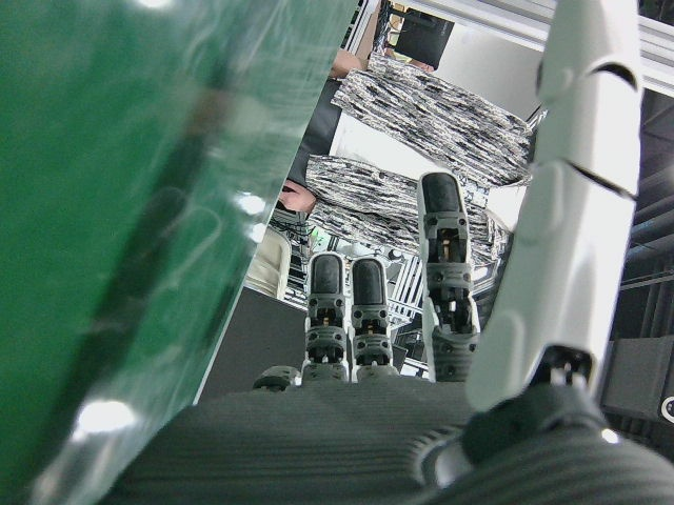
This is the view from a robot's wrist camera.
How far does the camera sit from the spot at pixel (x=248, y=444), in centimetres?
Looks like 8.0cm.

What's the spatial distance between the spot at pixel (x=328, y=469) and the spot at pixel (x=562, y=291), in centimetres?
4.5cm

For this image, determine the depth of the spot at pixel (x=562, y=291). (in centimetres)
Maybe 7.5cm.

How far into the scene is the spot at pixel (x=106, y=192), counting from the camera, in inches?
I'd estimate 3.1in.

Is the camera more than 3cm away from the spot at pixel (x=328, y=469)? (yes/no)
Yes.

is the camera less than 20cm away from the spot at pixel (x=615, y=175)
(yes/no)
Yes.

